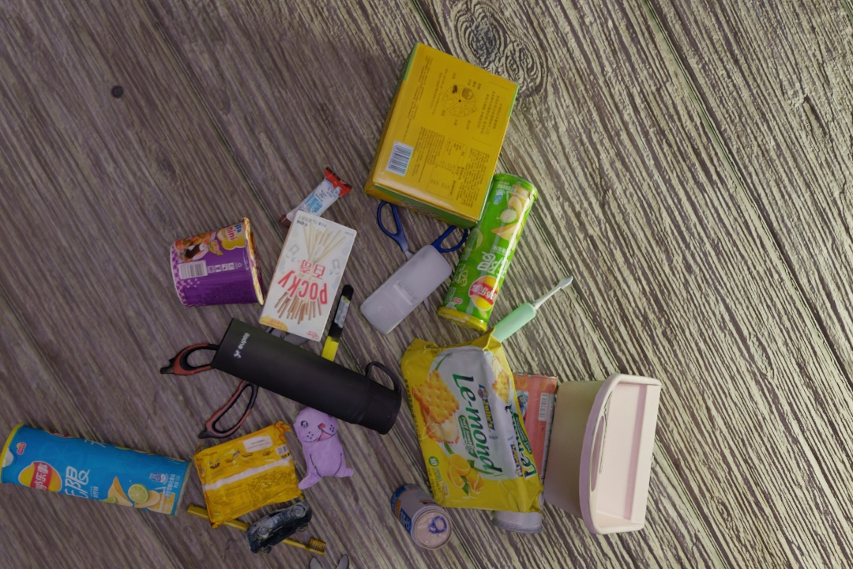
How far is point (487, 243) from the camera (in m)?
0.971
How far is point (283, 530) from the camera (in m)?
0.919
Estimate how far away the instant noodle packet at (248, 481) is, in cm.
93.8
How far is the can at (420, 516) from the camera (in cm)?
94.3
